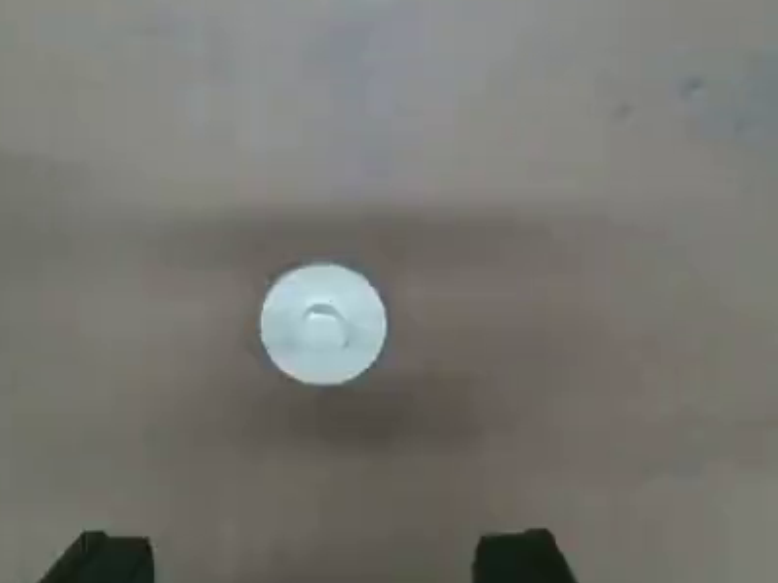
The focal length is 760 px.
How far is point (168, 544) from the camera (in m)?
0.391
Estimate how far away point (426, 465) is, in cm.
38.6
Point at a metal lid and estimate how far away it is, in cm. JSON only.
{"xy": [324, 326], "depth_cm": 36.2}
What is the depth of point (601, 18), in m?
0.337
